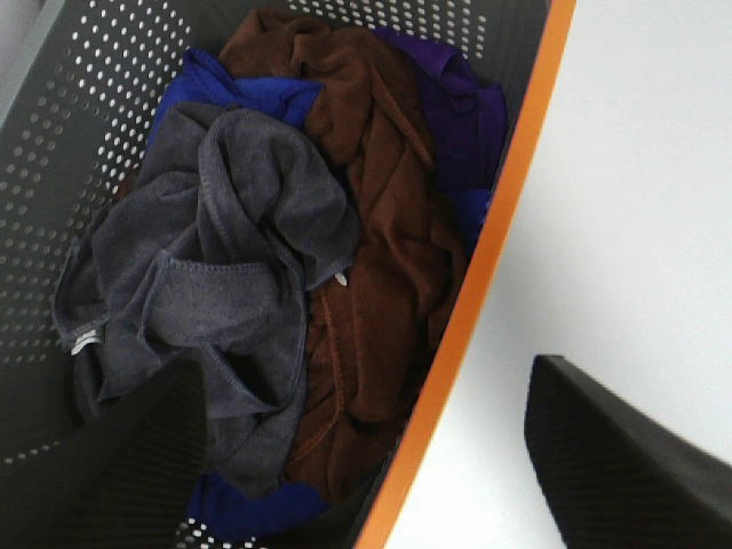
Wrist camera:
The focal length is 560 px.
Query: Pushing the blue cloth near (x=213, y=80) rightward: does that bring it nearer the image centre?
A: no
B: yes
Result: B
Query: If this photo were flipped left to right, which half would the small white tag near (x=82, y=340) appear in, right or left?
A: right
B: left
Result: A
